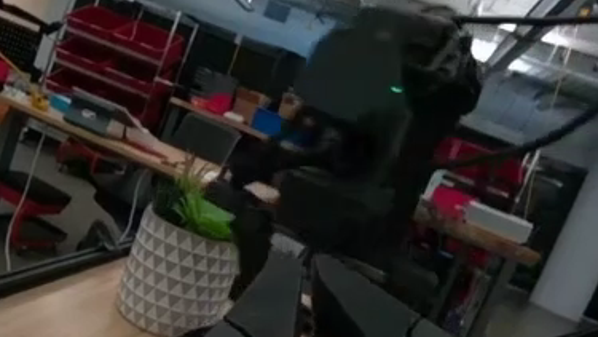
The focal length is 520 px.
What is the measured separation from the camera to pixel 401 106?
0.317 metres

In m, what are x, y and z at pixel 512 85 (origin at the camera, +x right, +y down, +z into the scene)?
(2.019, -0.783, 5.117)

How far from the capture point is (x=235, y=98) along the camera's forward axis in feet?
16.326

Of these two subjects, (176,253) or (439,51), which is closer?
(439,51)

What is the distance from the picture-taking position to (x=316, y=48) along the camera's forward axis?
0.322 meters

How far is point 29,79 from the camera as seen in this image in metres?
2.947

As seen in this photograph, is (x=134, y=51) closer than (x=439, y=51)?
No

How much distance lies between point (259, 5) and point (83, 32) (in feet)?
5.746

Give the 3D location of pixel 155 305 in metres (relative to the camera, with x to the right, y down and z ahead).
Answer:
(-0.167, 0.159, 0.580)

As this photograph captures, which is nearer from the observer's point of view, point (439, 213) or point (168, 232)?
point (168, 232)

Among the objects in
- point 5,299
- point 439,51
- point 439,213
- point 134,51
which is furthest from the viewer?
point 134,51

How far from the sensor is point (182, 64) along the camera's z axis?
5.138m

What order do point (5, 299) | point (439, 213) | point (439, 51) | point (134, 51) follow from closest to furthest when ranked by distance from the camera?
point (439, 51) < point (5, 299) < point (439, 213) < point (134, 51)

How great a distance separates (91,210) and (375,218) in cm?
347.2

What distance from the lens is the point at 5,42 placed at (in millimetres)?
3025

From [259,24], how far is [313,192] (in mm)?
5222

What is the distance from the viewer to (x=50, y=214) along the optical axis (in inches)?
115.83

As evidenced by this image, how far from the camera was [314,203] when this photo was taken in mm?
327

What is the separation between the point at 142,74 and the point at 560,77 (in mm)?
3919

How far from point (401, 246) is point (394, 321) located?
282mm

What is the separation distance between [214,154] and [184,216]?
2.558 m

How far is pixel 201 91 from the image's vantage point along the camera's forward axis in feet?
16.702

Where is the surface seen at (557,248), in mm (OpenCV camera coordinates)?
(2468, 773, 5113)
